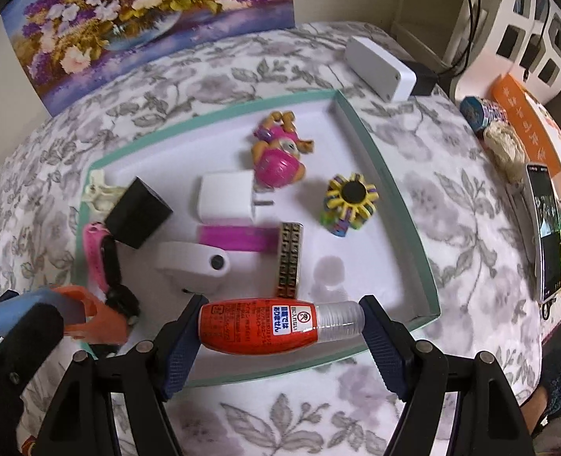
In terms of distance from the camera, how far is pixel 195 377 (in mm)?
155

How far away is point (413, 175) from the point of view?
21.0 centimetres

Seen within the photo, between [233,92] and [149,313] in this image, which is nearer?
[149,313]

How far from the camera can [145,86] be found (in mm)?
298

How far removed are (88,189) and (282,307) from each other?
21.5 cm

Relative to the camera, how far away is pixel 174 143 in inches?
9.07

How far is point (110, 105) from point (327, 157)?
1.210 ft

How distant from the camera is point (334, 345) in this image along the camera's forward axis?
160mm

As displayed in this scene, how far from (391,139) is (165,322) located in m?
0.281

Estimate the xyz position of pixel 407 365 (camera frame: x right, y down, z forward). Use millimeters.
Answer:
(43, 45, 62)

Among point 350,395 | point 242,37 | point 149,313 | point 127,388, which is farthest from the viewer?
point 242,37

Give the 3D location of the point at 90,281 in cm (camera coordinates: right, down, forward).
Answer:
(-18.8, 5.1, 17.8)

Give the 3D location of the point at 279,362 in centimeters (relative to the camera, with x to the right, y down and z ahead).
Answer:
(-0.1, 9.9, 15.8)

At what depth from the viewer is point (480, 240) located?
181mm

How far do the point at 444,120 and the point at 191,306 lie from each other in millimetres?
342

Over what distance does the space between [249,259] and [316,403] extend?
0.127m

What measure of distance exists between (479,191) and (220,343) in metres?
0.288

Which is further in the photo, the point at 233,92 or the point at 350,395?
the point at 233,92

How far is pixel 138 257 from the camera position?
7.60 inches

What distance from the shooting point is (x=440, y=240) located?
0.606 feet

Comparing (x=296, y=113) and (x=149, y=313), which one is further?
(x=296, y=113)

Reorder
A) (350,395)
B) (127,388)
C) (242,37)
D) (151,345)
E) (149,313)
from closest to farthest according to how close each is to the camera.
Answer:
(127,388) → (151,345) → (350,395) → (149,313) → (242,37)

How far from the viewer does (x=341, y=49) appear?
299 mm
